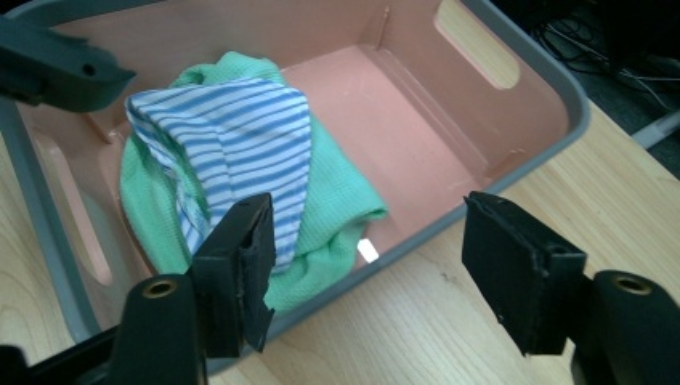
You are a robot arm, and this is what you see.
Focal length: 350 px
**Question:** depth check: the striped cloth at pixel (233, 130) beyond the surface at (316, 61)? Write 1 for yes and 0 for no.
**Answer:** 0

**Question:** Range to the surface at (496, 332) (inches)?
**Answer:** 8.7in

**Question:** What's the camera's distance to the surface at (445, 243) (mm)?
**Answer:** 244mm

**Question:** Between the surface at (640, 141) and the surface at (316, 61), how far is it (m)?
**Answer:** 1.503m

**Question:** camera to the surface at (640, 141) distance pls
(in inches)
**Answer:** 50.5in

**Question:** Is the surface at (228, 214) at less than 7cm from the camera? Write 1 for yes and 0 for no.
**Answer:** 0

